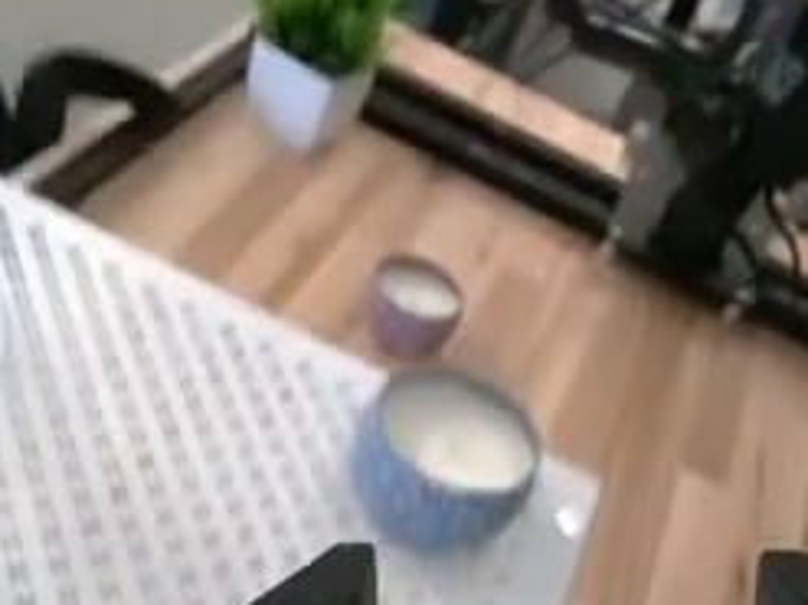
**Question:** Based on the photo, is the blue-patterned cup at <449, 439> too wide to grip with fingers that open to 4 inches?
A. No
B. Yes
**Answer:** A.

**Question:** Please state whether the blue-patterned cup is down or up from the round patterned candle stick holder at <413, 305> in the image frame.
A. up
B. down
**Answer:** B.

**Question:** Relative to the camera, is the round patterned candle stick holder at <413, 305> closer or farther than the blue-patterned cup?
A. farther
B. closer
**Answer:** A.

